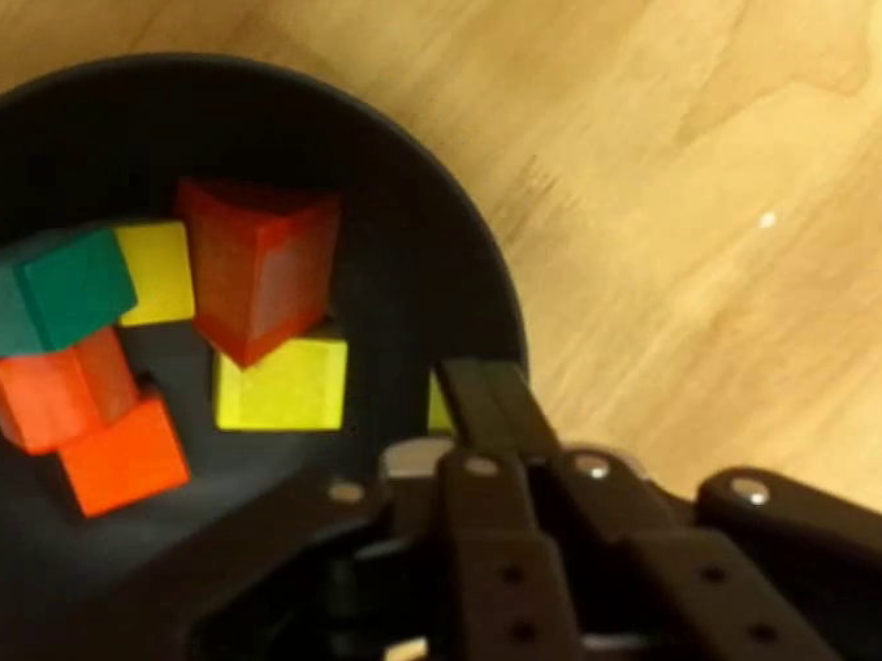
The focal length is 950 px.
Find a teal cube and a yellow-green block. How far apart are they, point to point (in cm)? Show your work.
Teal cube: pixel (47, 288), depth ≈ 23.8 cm
Yellow-green block: pixel (279, 396), depth ≈ 27.7 cm
Gap in the image plane ≈ 6.3 cm
Depth gap = 27.7 − 23.8 = 3.9 cm
Total distance = √(gap in the image plane² + depth gap²) = √(6.3² + 3.9²) = 7.4 cm
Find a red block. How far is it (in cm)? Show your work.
Location: (260, 229)
Edges: (240, 364), (260, 186)
Span in pixels = √((260 − 240)² + (364 − 186)²) = 179 px
Real span ≈ 4.9 cm
Depth = focal length × real span ÷ span in pixels = 950 × 4.9 ÷ 179 = 26.0 cm
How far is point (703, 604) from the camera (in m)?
0.09
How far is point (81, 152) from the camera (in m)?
0.25
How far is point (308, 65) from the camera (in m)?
0.27
